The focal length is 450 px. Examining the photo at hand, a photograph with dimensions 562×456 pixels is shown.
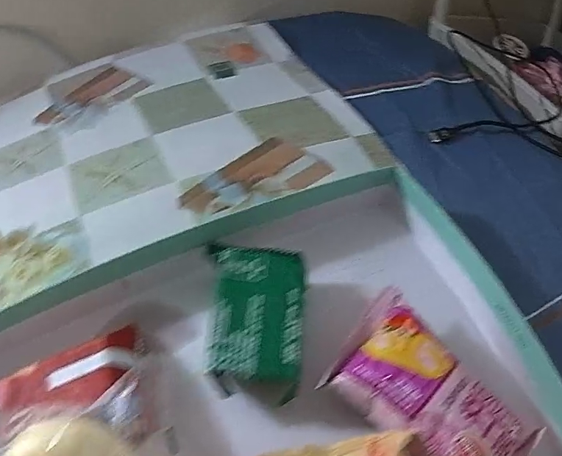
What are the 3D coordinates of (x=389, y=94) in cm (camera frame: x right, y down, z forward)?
(9.9, -12.2, 38.6)

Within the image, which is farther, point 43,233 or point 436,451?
point 43,233

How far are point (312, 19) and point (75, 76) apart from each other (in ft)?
0.868

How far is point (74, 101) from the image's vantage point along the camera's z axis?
36.2 cm

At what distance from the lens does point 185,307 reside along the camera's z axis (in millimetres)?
230

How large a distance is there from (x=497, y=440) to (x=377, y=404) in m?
0.057

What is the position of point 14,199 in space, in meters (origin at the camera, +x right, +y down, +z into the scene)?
(-0.185, -0.030, 0.285)

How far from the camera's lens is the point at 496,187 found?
32.2 centimetres

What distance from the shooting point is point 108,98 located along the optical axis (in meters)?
0.363

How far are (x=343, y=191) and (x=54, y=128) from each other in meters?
0.239

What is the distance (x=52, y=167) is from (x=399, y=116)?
0.897 feet

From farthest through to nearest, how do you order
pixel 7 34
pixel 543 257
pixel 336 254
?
pixel 7 34 → pixel 543 257 → pixel 336 254

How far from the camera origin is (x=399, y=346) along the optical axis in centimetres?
18.7

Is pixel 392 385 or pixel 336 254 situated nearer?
pixel 392 385

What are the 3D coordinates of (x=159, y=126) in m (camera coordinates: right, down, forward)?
(-0.088, -0.081, 0.336)

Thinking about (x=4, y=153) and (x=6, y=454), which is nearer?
(x=6, y=454)

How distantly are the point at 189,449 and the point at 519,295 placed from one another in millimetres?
218

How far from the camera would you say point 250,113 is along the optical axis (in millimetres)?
348

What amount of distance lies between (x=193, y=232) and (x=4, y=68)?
0.999ft

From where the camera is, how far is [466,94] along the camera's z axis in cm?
40.7

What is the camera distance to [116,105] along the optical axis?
0.358 meters

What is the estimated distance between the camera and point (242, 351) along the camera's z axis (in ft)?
0.616

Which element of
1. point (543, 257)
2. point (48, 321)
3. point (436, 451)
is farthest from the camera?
point (543, 257)
